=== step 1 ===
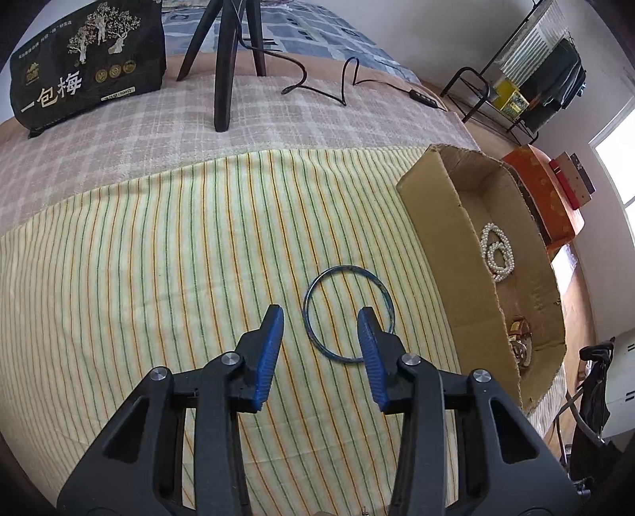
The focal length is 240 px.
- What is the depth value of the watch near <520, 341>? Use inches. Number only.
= 6.8
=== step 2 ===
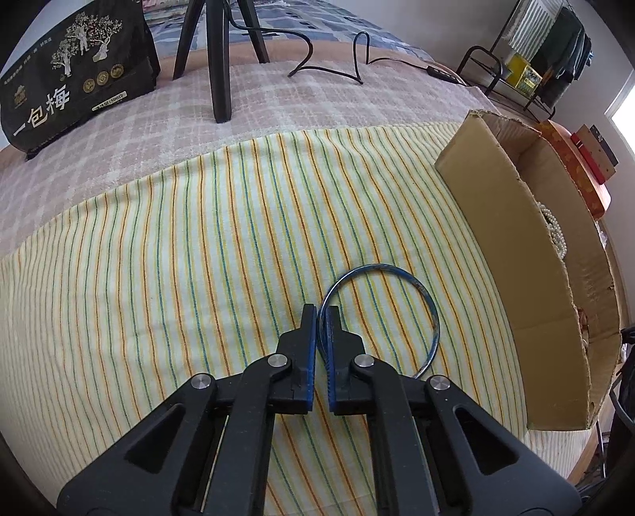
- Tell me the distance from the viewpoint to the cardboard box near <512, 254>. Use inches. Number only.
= 4.8
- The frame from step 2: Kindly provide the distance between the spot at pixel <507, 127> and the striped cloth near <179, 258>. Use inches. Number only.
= 11.0
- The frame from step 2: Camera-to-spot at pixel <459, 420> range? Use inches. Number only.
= 2.0
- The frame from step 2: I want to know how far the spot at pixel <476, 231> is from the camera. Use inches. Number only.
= 6.1
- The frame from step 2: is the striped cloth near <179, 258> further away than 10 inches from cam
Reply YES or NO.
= NO
